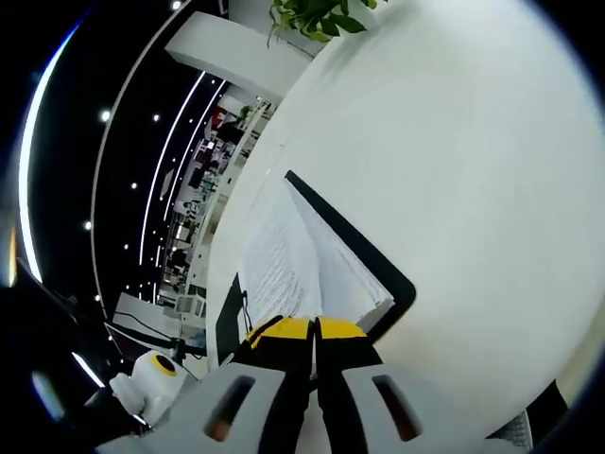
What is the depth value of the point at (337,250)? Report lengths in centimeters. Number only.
17.4
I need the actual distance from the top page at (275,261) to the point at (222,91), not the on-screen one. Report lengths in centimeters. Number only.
724.9
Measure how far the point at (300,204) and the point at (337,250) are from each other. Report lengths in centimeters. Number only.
11.6
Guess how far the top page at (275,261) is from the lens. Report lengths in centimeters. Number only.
26.6
